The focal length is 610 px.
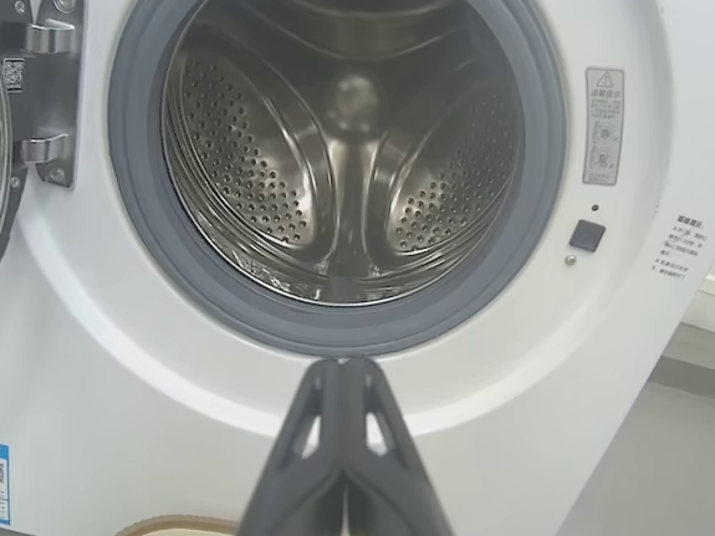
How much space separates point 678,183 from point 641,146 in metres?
0.037

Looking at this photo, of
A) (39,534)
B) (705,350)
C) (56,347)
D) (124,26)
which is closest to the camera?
(124,26)

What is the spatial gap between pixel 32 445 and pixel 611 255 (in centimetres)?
51.5

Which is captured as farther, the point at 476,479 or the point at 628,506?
the point at 628,506

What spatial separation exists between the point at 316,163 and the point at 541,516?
0.379 m

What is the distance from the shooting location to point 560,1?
1.288 feet

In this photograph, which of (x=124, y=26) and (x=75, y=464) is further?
(x=75, y=464)

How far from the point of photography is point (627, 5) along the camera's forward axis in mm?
390

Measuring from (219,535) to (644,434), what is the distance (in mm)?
841

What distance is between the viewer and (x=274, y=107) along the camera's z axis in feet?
1.533

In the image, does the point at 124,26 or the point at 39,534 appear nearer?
the point at 124,26

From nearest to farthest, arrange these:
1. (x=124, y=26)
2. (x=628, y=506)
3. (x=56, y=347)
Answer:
(x=124, y=26)
(x=56, y=347)
(x=628, y=506)

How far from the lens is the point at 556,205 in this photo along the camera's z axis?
459 mm

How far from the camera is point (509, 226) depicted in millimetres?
465

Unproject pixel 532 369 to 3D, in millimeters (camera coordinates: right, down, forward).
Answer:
(142, 83, 505)

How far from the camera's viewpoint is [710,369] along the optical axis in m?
1.332

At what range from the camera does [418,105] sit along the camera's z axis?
18.02 inches

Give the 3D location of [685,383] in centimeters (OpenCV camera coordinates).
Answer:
(69.5, 24.6, 130.8)

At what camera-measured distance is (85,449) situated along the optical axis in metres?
0.547

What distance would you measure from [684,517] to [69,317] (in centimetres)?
89.8

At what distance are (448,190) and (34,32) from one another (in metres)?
0.298

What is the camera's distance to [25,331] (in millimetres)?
494

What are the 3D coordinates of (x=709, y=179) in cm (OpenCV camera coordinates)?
(24.6, -6.2, 42.9)
